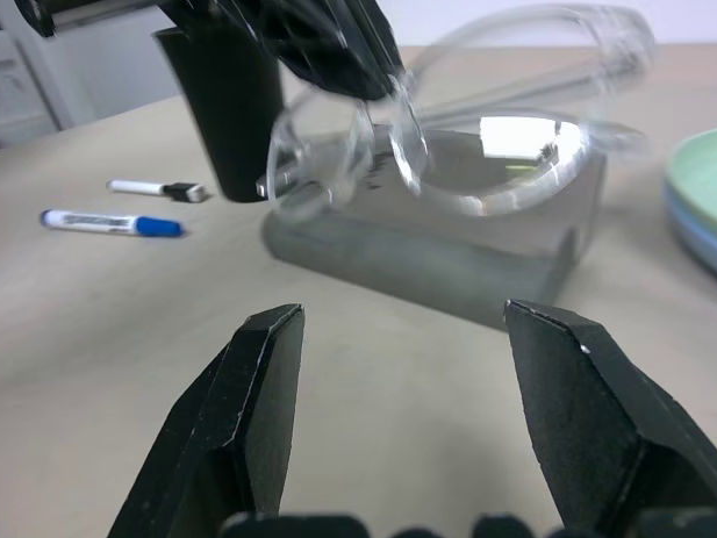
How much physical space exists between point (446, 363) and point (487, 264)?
51 millimetres

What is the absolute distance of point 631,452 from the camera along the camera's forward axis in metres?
0.06

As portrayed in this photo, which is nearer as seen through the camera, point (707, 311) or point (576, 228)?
point (707, 311)

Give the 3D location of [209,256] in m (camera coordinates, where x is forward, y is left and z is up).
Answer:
(0.272, 0.089, 0.008)

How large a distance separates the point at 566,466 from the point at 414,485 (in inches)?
2.76

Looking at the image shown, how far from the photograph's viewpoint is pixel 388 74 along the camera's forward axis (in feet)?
0.40

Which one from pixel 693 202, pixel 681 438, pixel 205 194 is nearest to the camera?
pixel 681 438

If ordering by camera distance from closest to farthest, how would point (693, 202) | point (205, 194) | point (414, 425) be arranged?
1. point (414, 425)
2. point (693, 202)
3. point (205, 194)

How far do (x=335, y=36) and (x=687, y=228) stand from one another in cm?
17.7

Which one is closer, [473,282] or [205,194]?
[473,282]

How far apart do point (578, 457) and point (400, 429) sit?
0.09 metres

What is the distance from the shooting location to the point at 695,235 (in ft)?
0.65

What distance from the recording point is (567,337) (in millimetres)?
76

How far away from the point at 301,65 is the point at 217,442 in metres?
0.10

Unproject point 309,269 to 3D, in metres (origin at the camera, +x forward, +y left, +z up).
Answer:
(0.248, 0.026, 0.000)

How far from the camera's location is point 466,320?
0.20 m

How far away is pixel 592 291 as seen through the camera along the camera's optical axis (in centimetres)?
20.6

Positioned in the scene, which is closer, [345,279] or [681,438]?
[681,438]

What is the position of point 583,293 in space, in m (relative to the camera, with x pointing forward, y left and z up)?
(0.205, -0.101, -0.011)

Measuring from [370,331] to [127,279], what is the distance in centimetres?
15.1

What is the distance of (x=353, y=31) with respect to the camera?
11.9 cm

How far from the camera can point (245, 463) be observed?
6.2cm

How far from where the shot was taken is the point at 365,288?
0.23 metres
